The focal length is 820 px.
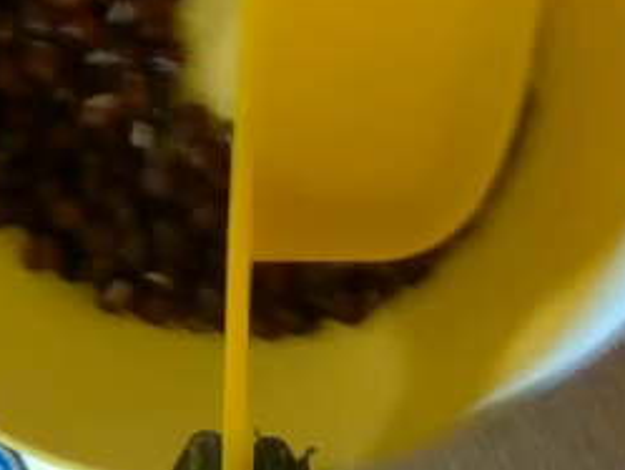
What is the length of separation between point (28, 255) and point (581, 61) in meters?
0.092

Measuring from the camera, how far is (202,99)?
13.8 centimetres

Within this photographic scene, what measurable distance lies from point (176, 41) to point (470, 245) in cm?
5.9

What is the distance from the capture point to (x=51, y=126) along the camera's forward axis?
0.444 feet

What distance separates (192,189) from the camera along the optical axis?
5.37 inches

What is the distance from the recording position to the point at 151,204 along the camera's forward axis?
0.448ft

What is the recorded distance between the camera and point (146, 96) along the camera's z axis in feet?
0.446

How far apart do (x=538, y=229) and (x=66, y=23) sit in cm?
8.2

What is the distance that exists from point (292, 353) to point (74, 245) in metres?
0.041

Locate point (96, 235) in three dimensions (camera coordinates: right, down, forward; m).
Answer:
(-0.036, 0.000, 0.135)

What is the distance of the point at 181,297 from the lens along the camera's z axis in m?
0.136

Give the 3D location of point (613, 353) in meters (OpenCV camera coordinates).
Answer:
(0.063, 0.024, 0.179)

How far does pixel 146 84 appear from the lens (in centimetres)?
13.6

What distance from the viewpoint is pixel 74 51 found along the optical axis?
5.26 inches

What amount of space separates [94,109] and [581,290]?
8.1 centimetres

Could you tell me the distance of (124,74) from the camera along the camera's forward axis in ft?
0.443

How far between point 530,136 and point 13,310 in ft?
0.280

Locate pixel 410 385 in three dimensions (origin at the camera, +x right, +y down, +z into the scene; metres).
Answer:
(0.014, 0.021, 0.121)
